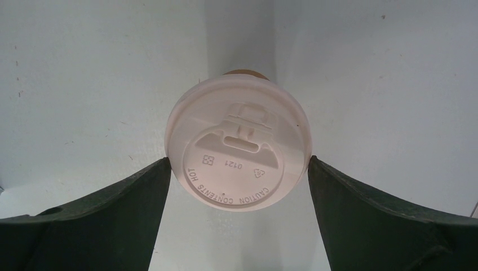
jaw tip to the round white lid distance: 2 centimeters.
